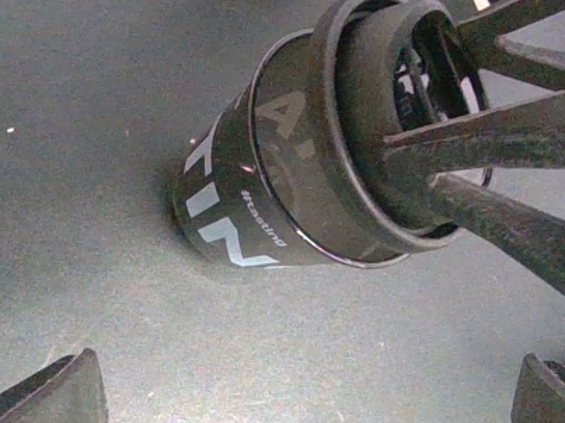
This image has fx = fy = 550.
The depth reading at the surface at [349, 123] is 16 centimetres.
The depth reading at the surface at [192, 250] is 25 centimetres.
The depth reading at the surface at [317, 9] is 34 centimetres.
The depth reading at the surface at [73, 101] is 24 centimetres.
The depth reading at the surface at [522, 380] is 9 centimetres.
